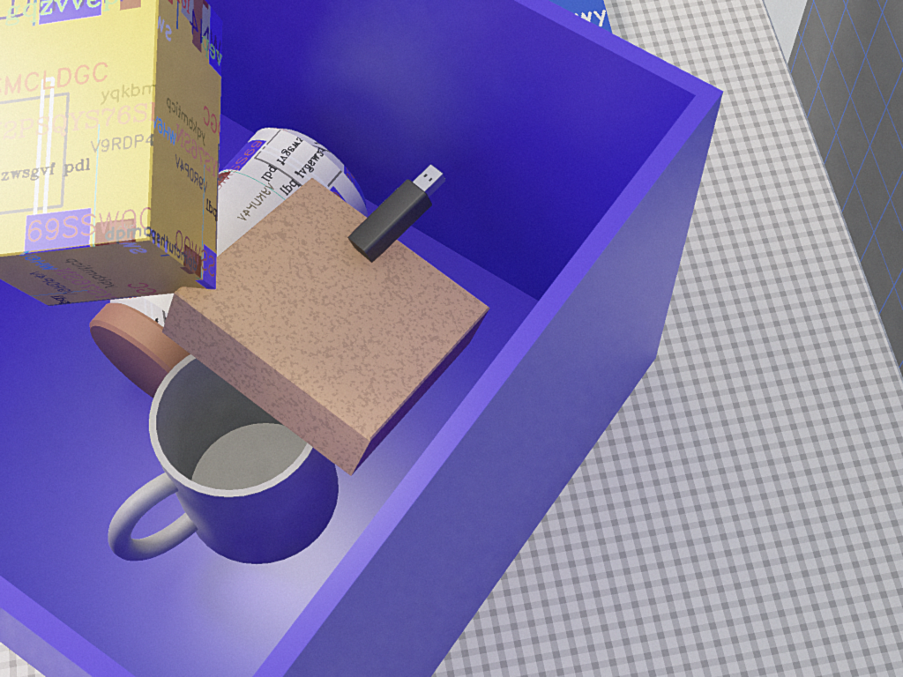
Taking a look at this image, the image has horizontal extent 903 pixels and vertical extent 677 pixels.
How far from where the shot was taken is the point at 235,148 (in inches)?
30.84

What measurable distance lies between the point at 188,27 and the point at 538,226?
7.49 inches

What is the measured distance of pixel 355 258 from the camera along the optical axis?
2.067ft

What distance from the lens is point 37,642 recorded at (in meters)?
0.465

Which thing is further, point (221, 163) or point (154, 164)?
point (221, 163)

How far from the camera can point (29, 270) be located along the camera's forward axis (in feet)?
1.847

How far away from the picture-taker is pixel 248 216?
0.675 meters

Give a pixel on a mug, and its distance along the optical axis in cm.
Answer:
(227, 458), 69.2 cm

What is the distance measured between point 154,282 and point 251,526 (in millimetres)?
120

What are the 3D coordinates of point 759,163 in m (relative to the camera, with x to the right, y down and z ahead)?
(0.170, -0.096, 0.778)

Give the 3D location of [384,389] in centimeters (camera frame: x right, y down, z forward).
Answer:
(-2.8, 2.1, 59.1)

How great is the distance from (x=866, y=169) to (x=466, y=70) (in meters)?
0.592

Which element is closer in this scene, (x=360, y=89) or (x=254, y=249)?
(x=254, y=249)

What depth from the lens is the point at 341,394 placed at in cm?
58.2

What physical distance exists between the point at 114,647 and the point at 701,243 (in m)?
0.362

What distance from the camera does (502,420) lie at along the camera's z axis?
0.500 meters

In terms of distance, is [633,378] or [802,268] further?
[802,268]

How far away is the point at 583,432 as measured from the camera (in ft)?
2.147

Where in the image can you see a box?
[325, 325]
